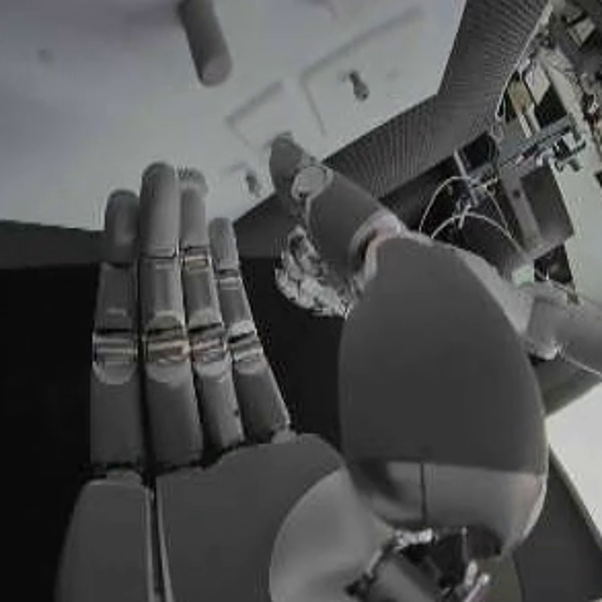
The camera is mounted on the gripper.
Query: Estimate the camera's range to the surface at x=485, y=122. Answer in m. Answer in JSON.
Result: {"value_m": 0.475}
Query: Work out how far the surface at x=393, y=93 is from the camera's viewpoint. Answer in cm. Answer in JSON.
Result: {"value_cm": 26.2}
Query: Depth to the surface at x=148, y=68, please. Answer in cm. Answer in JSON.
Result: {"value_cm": 12.1}
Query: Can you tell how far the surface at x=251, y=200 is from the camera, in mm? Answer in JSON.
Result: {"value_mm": 361}
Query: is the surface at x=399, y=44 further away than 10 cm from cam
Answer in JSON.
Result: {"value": true}
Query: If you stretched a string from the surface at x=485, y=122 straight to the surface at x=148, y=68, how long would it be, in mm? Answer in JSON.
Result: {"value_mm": 641}
